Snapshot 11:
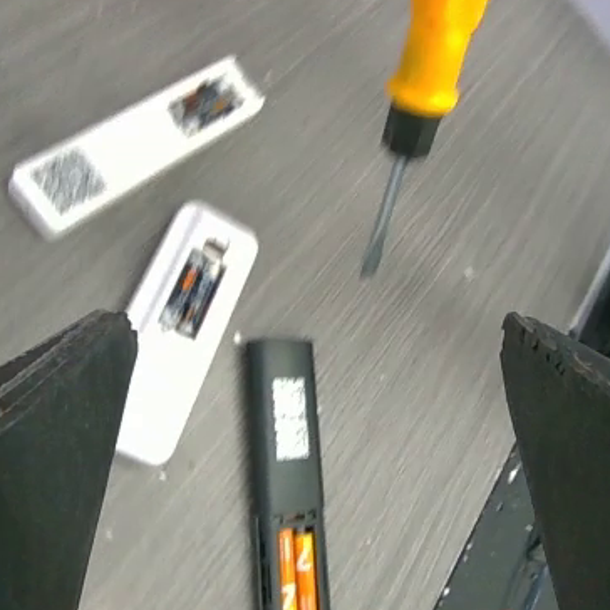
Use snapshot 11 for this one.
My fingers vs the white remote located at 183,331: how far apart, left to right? To line the gripper up with the white remote located at 183,331, it needs to move 0.069 meters to the left.
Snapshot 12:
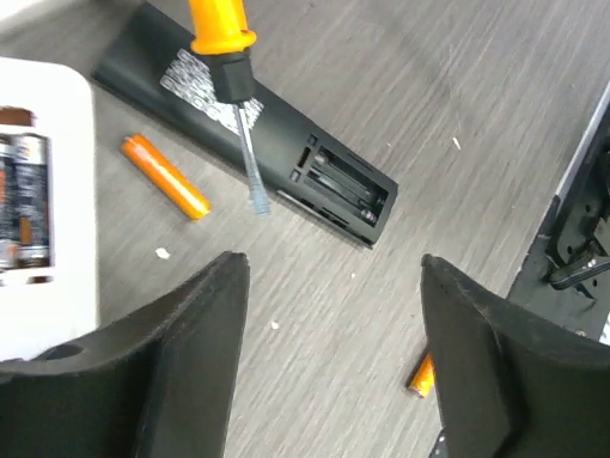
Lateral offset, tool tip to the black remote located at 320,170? Lining my fingers up with the black remote located at 320,170 takes a sideways move of 0.008 meters to the left.
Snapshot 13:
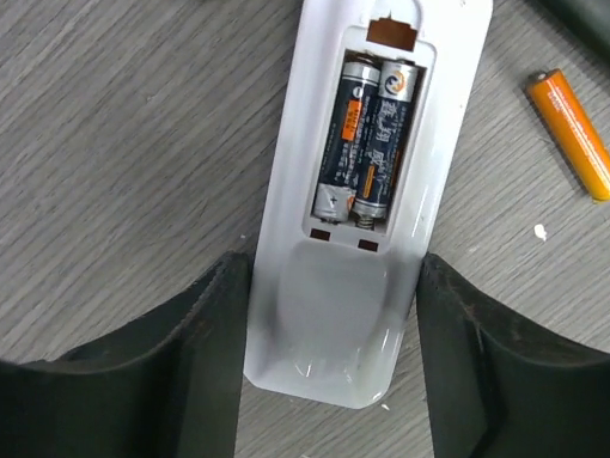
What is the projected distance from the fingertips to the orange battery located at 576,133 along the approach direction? Along the tool axis, the orange battery located at 576,133 sits beyond the tool tip by 0.022 meters.
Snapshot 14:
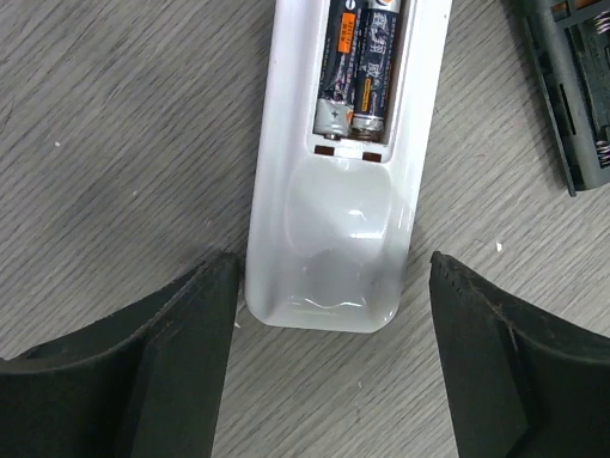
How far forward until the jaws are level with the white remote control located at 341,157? The white remote control located at 341,157 lies ahead of the gripper tips, along the gripper axis, by 0.016 meters.
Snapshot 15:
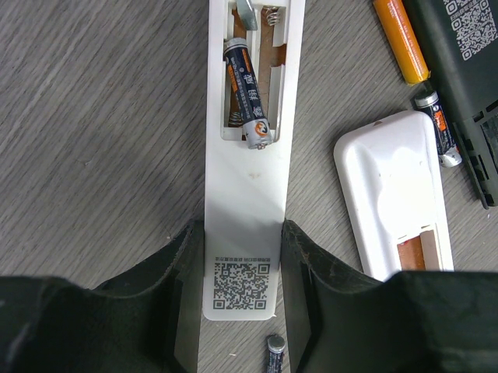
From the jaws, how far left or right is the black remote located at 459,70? Lining my fingers up with the black remote located at 459,70 takes a sideways move of 0.100 meters to the right.
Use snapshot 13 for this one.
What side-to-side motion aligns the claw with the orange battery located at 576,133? Centering the tool tip on the orange battery located at 576,133 calls for a sideways translation of 0.072 meters to the right.
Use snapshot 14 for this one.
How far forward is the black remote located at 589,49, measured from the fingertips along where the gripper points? For the fingertips to be even with the black remote located at 589,49, the arm must advance 0.049 meters.
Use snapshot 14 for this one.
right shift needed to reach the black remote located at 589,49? yes
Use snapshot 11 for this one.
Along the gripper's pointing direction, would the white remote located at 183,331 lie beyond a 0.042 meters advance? yes
